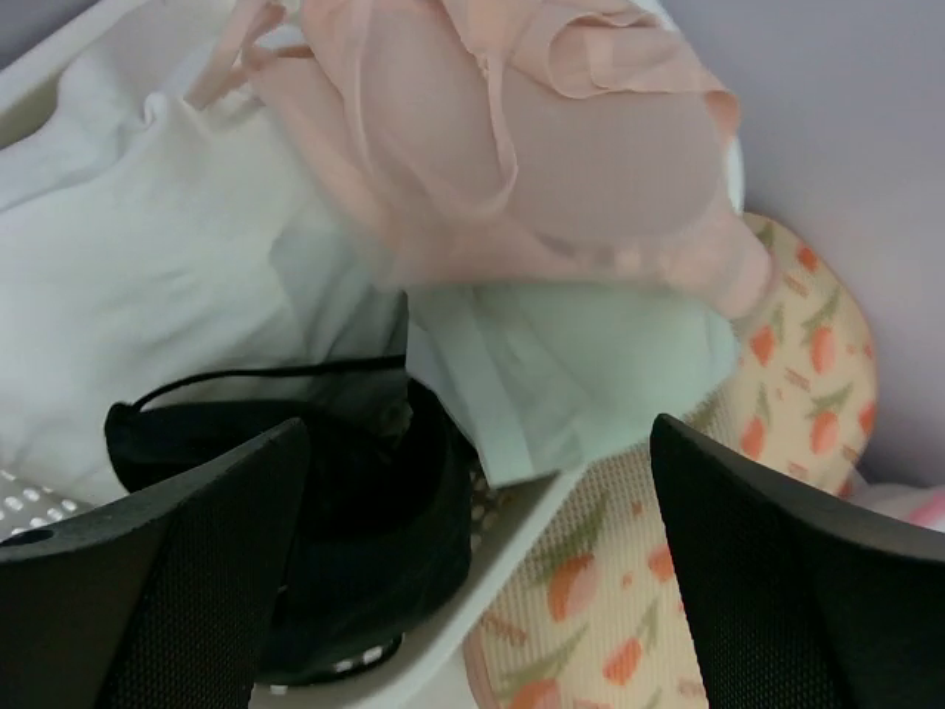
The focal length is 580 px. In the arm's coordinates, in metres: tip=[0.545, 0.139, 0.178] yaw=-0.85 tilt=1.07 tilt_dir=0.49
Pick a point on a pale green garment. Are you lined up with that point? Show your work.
Pale green garment: at (558, 375)
Going straight down, the gripper lands at: (416, 432)
Error right in the picture ≈ 0.048 m
Error up in the picture ≈ 0.019 m
Picture right, in the arm's axes = (cos(yaw), sin(yaw)) = (cos(-0.85), sin(-0.85)) = (0.660, -0.751)
Picture up, in the arm's axes = (-sin(yaw), cos(yaw)) = (0.751, 0.660)
Move = error right × picture right + error up × picture up = 0.048 × (0.660, -0.751) + 0.019 × (0.751, 0.660) = (0.046, -0.024) m
Goal = tip + move = (0.545, 0.139) + (0.046, -0.024) = (0.591, 0.115) m
Distance to move = √(0.046² + (-0.024)²) = 0.052 m
Lined up (within 0.02 m)? 0.052 ≥ 0.02, so no
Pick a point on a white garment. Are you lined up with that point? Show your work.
White garment: at (174, 247)
Going straight down, the gripper lands at: (416, 432)
Error right in the picture ≈ -0.078 m
Error up in the picture ≈ 0.057 m
Picture right, in the arm's axes = (cos(yaw), sin(yaw)) = (cos(-0.85), sin(-0.85)) = (0.660, -0.751)
Picture up, in the arm's axes = (-sin(yaw), cos(yaw)) = (0.751, 0.660)
Move = error right × picture right + error up × picture up = -0.078 × (0.660, -0.751) + 0.057 × (0.751, 0.660) = (-0.009, 0.096) m
Goal = tip + move = (0.545, 0.139) + (-0.009, 0.096) = (0.536, 0.235) m
Distance to move = √((-0.009)² + 0.096²) = 0.096 m
Lined up (within 0.02 m)? 0.096 ≥ 0.02, so no
